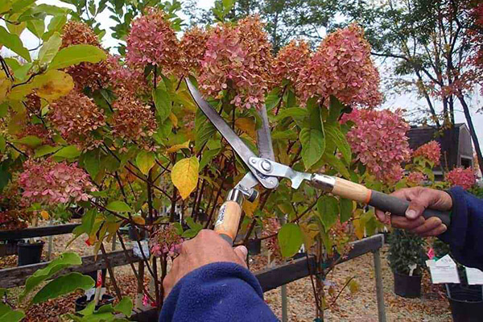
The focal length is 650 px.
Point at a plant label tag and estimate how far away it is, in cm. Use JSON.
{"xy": [443, 271], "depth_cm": 309.4}
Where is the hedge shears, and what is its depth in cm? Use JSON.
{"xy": [278, 170], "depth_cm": 117.5}
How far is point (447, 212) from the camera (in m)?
1.324
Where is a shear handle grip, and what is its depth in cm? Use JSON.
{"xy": [381, 200], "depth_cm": 120.2}
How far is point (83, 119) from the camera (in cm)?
110.9
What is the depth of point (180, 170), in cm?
113.1
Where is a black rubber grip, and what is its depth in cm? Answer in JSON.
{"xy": [402, 207], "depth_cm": 121.5}
